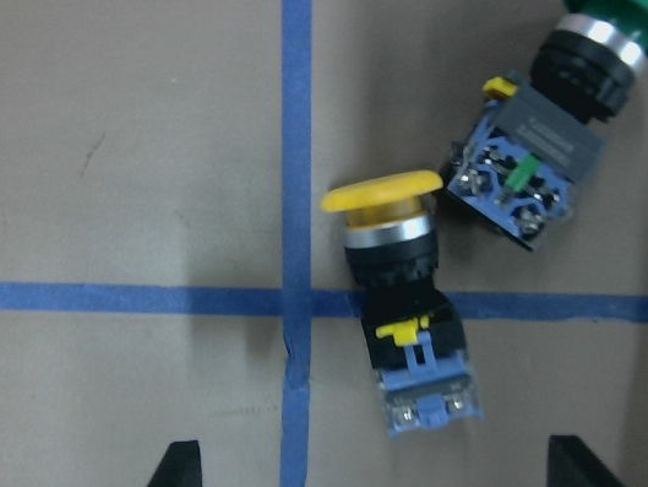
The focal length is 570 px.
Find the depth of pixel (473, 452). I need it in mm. 210mm
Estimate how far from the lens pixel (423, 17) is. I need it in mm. 191mm
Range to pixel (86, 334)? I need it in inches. 7.9in
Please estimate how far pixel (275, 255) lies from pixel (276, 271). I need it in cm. 0.6cm
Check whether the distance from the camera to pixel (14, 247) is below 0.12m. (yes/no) no
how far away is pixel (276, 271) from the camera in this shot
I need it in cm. 19.9cm
